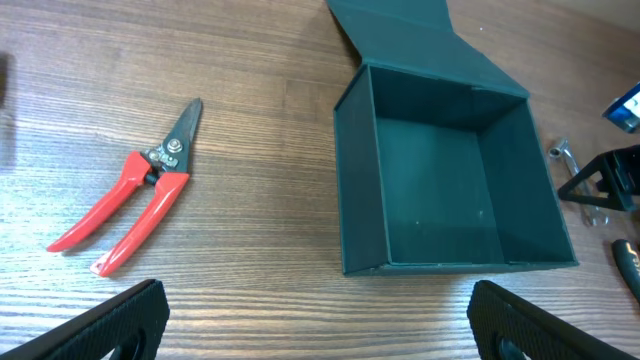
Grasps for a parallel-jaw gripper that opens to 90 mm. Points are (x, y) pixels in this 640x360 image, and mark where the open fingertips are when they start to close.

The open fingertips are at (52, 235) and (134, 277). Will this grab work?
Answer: No

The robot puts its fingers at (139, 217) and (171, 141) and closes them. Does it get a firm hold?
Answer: No

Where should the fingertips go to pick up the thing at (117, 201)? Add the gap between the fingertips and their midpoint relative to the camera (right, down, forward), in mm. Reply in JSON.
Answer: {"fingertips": [[118, 155], [193, 198]], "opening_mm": 72, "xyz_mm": [-139, -3, 274]}

